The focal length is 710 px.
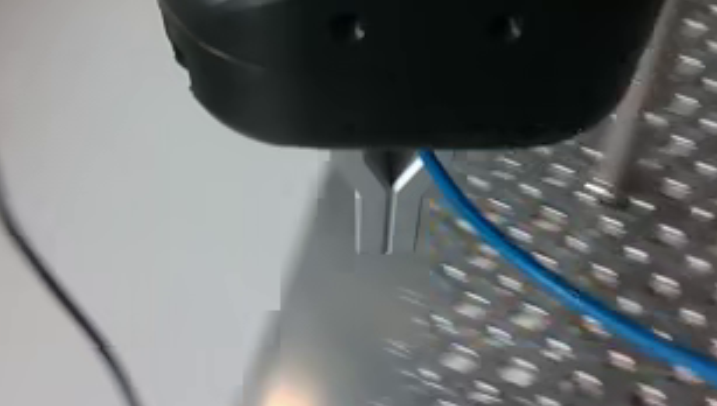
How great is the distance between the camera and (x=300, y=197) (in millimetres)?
295

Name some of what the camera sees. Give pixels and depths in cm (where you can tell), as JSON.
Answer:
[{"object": "post", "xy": [643, 99], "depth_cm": 28.8}, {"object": "cable", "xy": [580, 295]}]

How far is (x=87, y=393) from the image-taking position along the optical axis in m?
0.267

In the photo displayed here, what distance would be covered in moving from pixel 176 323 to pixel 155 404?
0.032 m

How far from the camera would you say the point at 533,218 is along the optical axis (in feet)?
0.892

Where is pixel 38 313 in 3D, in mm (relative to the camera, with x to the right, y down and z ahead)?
(-131, 46, 288)

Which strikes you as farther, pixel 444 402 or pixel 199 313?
pixel 199 313

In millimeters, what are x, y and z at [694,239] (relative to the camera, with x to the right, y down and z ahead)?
(119, 13, 258)

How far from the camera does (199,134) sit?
0.321 metres

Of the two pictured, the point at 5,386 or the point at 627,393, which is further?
the point at 5,386

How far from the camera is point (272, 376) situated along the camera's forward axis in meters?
0.257

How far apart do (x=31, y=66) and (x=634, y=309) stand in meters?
0.307

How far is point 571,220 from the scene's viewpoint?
0.882 feet

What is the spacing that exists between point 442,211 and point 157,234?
0.393 feet

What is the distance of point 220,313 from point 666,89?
0.199 m

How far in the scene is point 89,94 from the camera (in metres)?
0.346

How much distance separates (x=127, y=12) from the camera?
37.1cm

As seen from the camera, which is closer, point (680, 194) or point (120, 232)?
point (680, 194)
